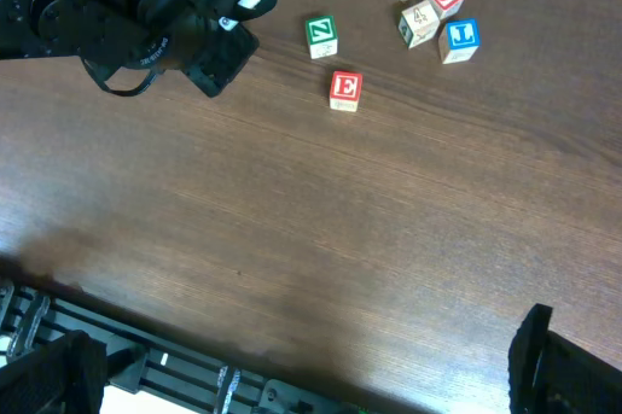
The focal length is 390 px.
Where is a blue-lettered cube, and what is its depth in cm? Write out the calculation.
Pixel: (458, 40)
Endpoints: (456, 21), (462, 60)
Apparent size = √((462 − 456)² + (60 − 21)²) = 39 px
Physical size ≈ 4.0 cm
Depth = focal length × physical size ÷ apparent size = 390 × 4.0 ÷ 39 = 40.0 cm
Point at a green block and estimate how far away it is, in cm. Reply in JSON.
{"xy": [321, 30], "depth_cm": 42.2}
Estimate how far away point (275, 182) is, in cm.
44.1
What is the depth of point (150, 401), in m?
0.424
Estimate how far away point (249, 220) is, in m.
0.439
